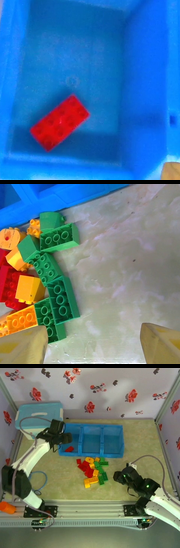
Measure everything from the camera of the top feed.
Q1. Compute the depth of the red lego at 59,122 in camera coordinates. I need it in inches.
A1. The red lego at 59,122 sits about 10.3 in away.

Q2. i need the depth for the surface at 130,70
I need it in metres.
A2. I'd estimate 0.282 m.

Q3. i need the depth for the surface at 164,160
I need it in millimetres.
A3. 190 mm from the camera.

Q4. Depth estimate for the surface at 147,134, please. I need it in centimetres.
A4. It's 22.1 cm away.

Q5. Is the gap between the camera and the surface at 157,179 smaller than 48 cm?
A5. Yes

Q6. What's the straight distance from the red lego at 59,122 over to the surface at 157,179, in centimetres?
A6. Around 11.4 cm.

